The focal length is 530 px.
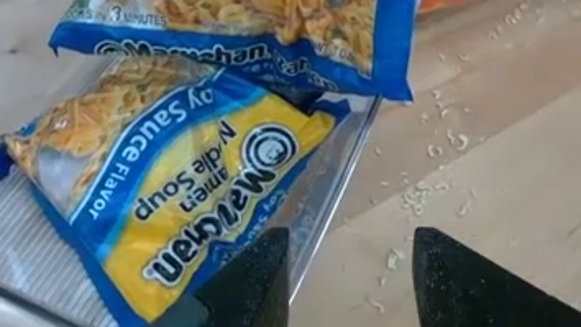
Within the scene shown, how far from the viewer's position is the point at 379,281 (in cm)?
27.5

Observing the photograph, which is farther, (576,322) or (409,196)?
(409,196)

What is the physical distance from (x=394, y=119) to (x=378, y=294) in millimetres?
111

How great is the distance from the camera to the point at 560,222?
0.321 metres

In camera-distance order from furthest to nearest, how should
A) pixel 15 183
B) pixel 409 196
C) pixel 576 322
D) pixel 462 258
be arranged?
pixel 409 196
pixel 15 183
pixel 462 258
pixel 576 322

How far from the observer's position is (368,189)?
0.298 meters

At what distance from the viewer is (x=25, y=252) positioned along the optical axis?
9.49 inches

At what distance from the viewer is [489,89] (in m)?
0.358

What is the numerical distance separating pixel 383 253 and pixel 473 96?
136 mm

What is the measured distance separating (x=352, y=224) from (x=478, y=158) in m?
0.100

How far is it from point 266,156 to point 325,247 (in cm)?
8.0

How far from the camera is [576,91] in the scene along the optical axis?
37.8 cm

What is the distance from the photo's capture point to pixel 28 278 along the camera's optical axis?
0.236m

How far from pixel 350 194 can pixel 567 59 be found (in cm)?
22.1

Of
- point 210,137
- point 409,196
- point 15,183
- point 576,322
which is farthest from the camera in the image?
point 409,196

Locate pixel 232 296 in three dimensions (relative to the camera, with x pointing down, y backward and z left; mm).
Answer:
(18, -74, 8)

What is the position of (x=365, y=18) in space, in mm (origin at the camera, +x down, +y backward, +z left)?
(-50, -184, -26)

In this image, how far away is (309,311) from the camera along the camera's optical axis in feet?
0.850

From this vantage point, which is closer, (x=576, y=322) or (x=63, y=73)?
(x=576, y=322)

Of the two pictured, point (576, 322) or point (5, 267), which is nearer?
point (576, 322)

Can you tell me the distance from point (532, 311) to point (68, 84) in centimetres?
27.1

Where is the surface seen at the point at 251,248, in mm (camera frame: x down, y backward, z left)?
(15, -93, 7)

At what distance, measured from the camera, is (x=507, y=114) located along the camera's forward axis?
0.351 metres
